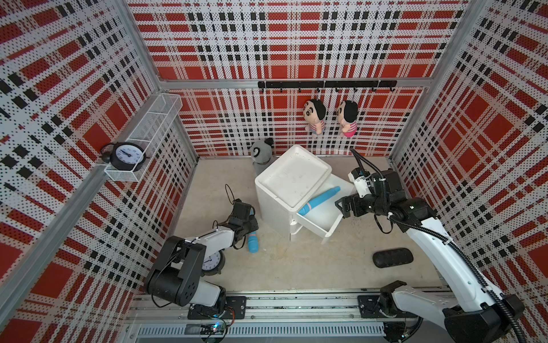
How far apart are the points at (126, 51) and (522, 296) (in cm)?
148.6
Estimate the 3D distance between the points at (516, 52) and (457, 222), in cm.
57.9
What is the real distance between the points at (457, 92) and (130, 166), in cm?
119.0
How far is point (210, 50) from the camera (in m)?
0.825
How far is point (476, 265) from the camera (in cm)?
74.2
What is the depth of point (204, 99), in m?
0.991
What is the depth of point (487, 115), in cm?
69.6
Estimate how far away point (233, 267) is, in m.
0.858
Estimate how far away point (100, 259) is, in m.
0.639
